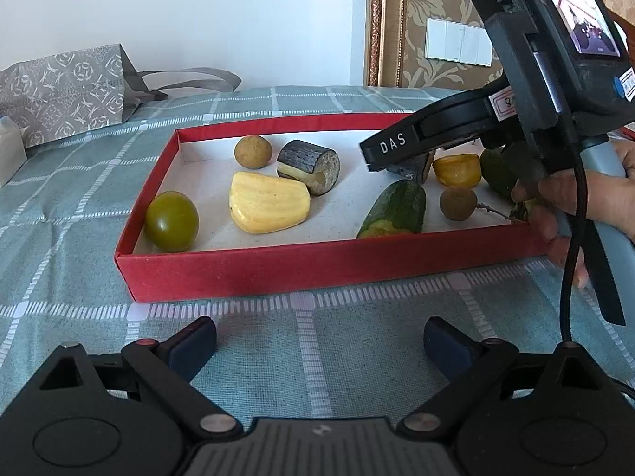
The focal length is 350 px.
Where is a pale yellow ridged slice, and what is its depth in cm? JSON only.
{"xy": [268, 203], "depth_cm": 21.0}
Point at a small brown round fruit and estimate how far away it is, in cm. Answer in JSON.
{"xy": [252, 151], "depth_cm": 27.5}
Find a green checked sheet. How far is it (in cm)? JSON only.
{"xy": [69, 226], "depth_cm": 22.4}
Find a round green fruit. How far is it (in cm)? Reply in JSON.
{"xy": [171, 221], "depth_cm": 18.7}
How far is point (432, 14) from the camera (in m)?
0.585
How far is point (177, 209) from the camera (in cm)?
19.0
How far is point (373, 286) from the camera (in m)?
0.186
